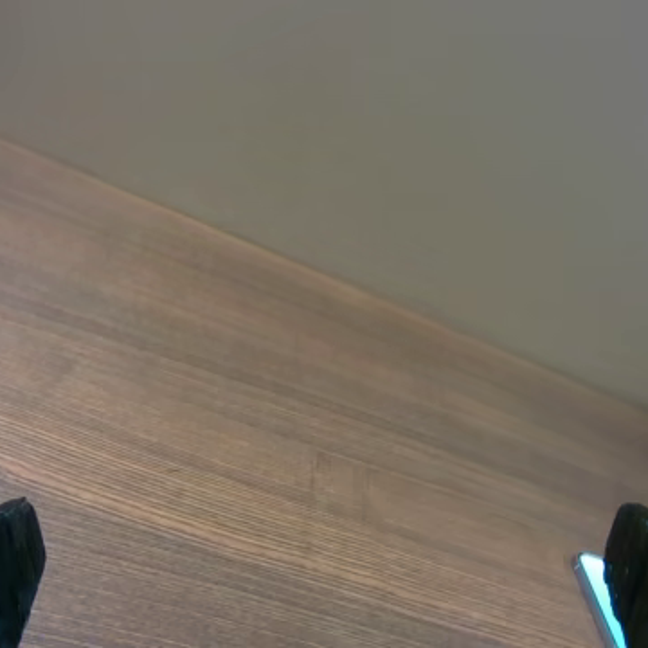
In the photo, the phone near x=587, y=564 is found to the right of the gripper.
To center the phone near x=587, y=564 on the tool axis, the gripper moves 0.176 m to the right and 0.253 m down.
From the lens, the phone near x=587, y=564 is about 0.402 m away.
